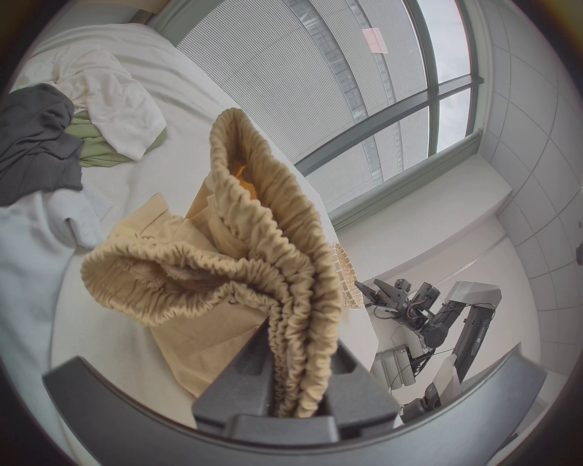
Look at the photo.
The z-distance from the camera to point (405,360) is 1339 millimetres.
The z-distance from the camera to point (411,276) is 1988 millimetres.
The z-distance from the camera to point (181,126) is 262 millimetres.
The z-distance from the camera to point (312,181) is 1517 millimetres.
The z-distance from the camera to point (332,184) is 1597 millimetres.
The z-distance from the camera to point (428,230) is 1522 millimetres.
